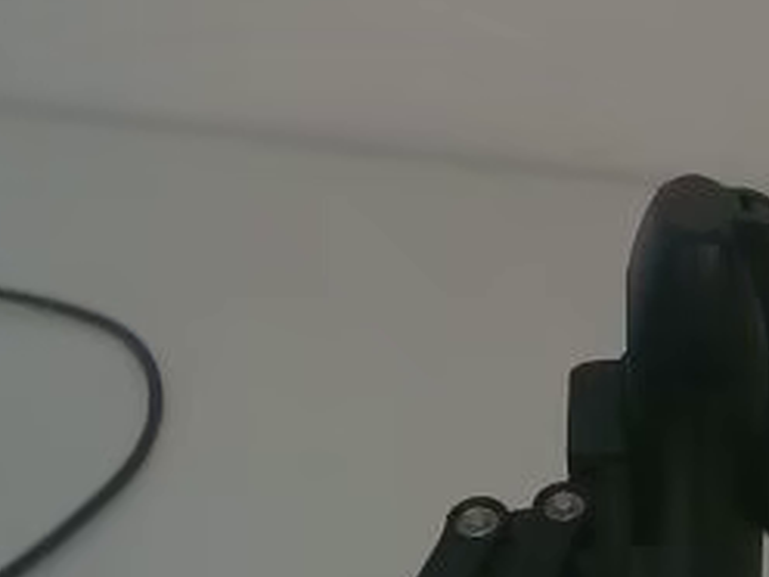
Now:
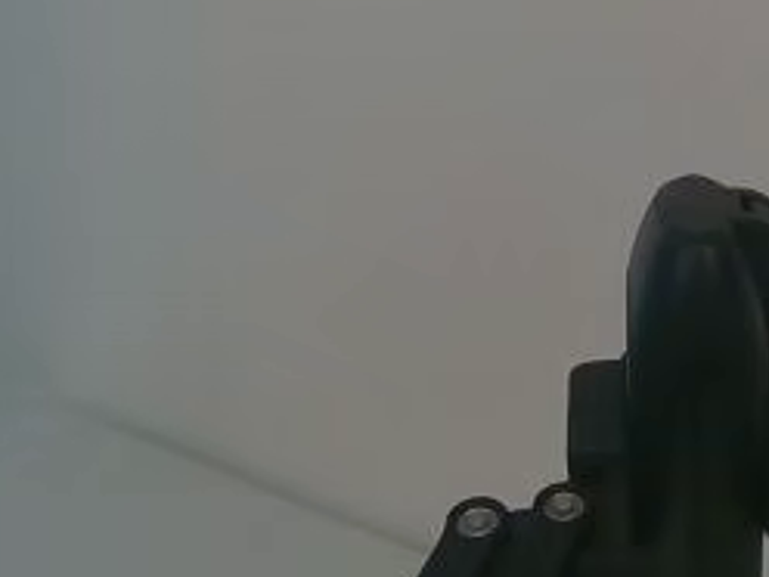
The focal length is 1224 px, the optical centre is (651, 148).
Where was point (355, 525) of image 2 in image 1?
[28, 94]
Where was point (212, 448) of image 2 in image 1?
out of view
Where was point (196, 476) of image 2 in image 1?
out of view
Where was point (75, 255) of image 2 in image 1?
out of view
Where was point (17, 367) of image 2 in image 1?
out of view
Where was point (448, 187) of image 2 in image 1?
out of view
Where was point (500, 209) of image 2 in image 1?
out of view
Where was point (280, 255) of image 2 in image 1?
out of view
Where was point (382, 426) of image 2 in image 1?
out of view
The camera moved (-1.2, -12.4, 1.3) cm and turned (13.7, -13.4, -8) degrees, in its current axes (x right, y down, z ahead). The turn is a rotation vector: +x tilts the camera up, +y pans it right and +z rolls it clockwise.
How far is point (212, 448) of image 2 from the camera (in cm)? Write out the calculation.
Same point in image 1: out of view, so can't triangulate
Depth by eye ≈ 81.2 cm
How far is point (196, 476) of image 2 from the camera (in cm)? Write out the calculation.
Same point in image 1: out of view, so can't triangulate
Depth by eye ≈ 77.6 cm
